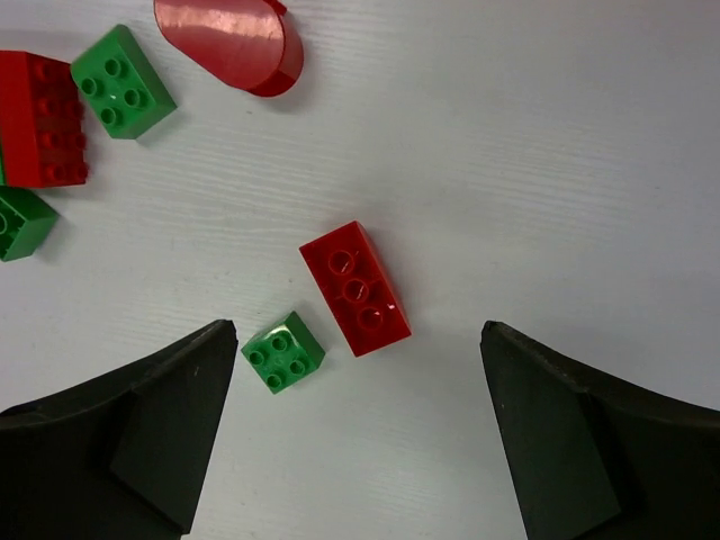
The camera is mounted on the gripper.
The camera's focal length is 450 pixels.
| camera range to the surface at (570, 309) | 22.6 cm |
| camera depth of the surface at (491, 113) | 20.8 cm |
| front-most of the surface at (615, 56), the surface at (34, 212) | the surface at (615, 56) |
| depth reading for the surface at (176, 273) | 25.1 cm |
